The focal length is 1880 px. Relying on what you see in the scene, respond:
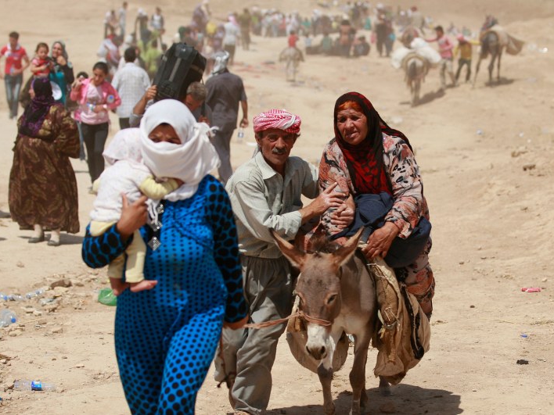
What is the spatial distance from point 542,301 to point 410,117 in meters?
29.0

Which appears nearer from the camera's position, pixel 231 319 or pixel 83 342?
pixel 231 319

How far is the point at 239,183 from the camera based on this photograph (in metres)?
9.88

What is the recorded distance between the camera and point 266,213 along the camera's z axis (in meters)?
9.73

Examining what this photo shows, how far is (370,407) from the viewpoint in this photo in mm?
11611

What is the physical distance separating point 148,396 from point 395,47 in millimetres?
67423

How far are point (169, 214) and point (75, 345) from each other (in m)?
7.26

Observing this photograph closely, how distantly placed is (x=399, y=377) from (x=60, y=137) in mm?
9273

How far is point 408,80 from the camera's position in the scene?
49453 millimetres

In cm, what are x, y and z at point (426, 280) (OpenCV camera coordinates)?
(89, 43, 1111)

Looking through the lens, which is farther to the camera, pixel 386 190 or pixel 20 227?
pixel 20 227

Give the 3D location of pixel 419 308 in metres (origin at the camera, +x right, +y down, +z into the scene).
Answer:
(0.84, 0.60, 11.12)

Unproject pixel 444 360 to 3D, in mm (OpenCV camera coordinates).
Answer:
(1219, 1114, 13620)

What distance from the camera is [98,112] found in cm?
2410

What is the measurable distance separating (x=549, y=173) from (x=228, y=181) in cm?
1664

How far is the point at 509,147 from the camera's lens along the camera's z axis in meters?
36.7

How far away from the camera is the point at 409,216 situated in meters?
10.1

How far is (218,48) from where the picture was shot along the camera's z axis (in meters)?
61.7

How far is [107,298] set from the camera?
56.2 feet

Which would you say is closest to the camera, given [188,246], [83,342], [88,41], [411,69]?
[188,246]

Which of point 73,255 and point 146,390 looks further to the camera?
point 73,255

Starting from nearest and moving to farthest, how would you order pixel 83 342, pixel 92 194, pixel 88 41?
pixel 83 342
pixel 92 194
pixel 88 41

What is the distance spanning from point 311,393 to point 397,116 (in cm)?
3441
